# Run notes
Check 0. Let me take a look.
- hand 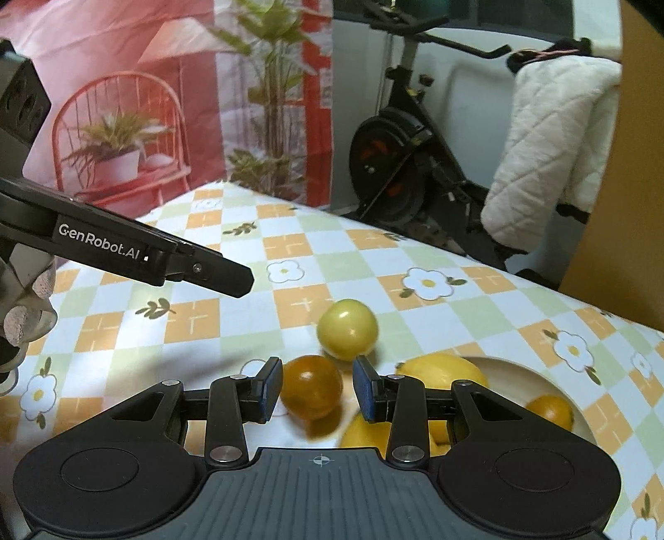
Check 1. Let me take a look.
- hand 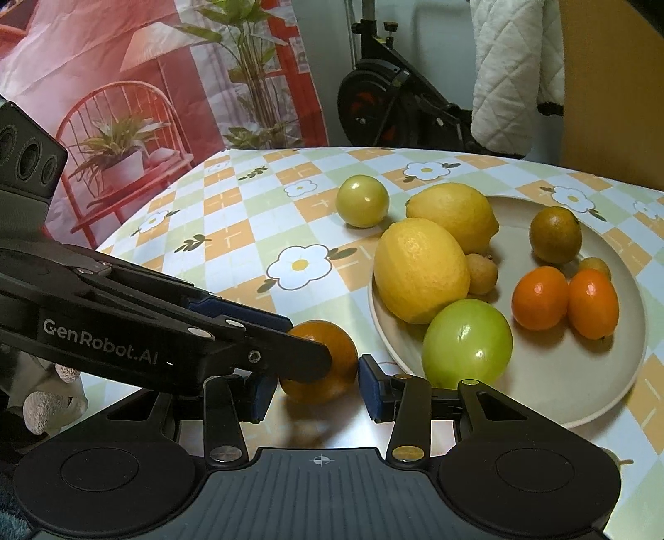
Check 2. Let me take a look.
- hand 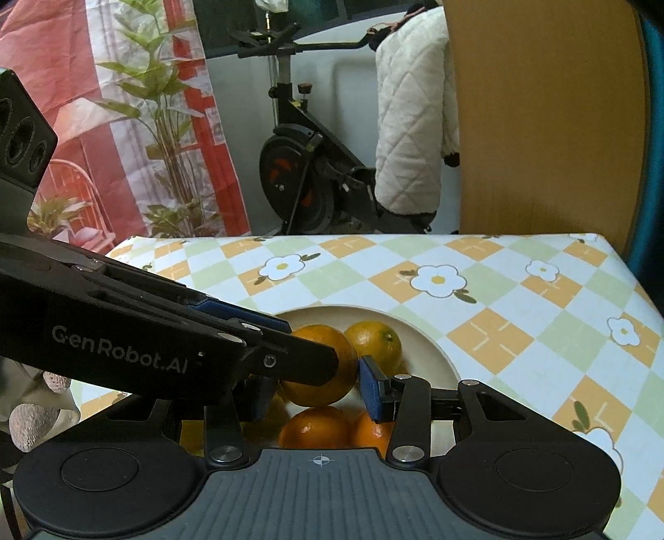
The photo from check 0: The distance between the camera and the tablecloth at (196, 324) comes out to 270 mm.
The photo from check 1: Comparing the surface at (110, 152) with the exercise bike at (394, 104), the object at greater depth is the exercise bike at (394, 104).
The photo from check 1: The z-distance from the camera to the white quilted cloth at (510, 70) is 433 mm.
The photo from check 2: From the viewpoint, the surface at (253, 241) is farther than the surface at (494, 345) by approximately 237 mm.
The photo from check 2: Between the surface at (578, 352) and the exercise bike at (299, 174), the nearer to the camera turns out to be the surface at (578, 352).
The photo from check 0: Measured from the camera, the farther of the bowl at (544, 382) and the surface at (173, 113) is the surface at (173, 113).
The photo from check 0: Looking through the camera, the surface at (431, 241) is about 1243 mm away.
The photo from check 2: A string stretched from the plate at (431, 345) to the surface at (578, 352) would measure 132 mm.
